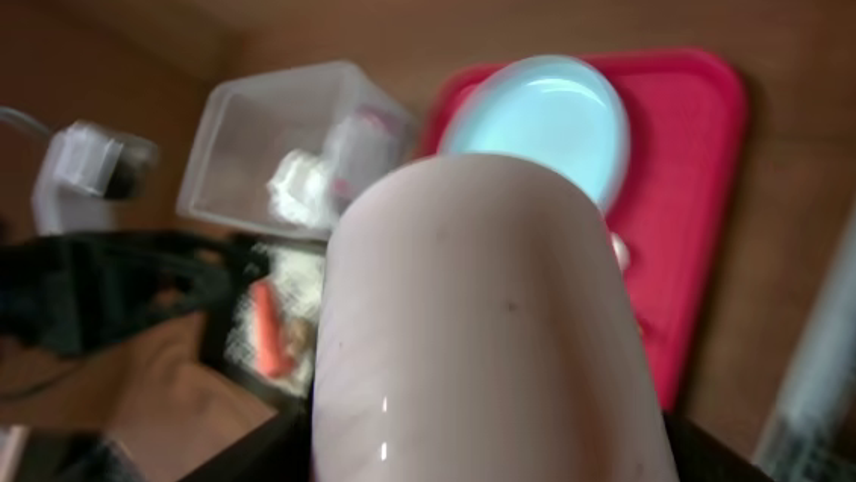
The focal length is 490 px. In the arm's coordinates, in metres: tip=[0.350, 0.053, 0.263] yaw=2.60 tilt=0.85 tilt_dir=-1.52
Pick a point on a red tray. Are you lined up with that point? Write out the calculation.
Red tray: at (677, 85)
Where the gripper would land if it went straight down: (478, 430)
Error right in the image ≈ 0.001 m
Error up in the image ≈ 0.223 m
Image right, in the arm's axes = (cos(yaw), sin(yaw)) = (cos(2.60), sin(2.60)) = (-0.857, 0.516)
Image up, in the arm's axes = (-sin(yaw), cos(yaw)) = (-0.516, -0.857)
Move = error right · image right + error up · image up = 0.001 · (-0.857, 0.516) + 0.223 · (-0.516, -0.857) = (-0.116, -0.191) m
New position = tip + move = (0.350, 0.053) + (-0.116, -0.191) = (0.234, -0.138) m
Length of the move = √((-0.116)² + (-0.191)²) = 0.223 m
Lined up (within 0.02 m)? 0.223 ≥ 0.02, so no
